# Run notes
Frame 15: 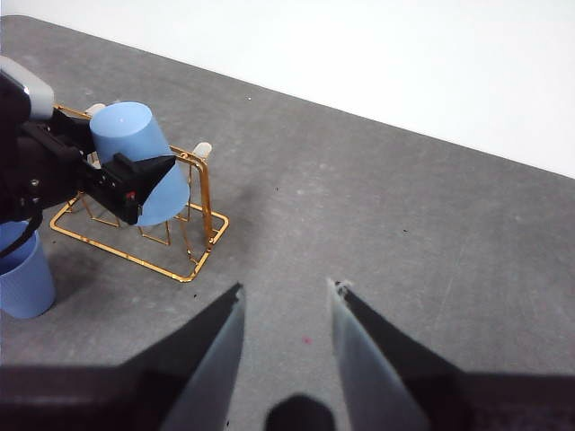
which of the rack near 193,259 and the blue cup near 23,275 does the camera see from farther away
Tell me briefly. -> the rack
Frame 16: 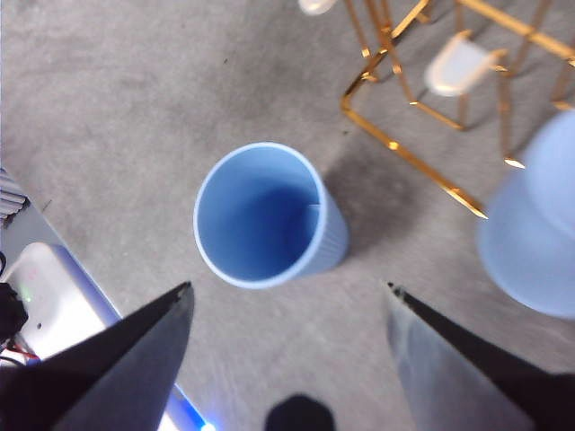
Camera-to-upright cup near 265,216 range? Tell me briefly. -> Maybe 11.7 inches.
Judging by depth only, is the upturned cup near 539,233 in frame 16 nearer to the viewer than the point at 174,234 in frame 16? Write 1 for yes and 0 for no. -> 1
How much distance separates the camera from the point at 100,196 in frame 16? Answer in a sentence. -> The camera is 16.0 inches from the point at 100,196 in frame 16.
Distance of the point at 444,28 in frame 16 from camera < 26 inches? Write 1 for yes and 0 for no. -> 1
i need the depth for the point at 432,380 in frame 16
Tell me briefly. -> Around 3.9 inches.
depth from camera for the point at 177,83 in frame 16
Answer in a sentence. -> That's 15.8 inches.
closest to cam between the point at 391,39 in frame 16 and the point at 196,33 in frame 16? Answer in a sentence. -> That would be the point at 391,39 in frame 16.
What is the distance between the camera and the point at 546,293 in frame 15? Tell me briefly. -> Close to 24.1 inches.
